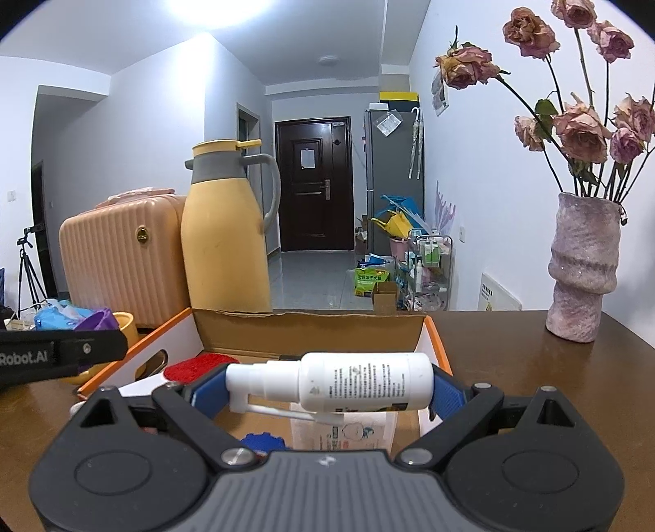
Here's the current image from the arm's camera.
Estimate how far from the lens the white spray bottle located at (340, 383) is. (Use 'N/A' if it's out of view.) 12 centimetres.
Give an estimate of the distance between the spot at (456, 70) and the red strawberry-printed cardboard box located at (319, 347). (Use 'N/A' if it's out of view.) N/A
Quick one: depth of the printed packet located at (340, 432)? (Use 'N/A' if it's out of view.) 22 centimetres.
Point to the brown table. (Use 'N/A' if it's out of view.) (512, 368)
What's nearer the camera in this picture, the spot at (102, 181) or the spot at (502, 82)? The spot at (502, 82).
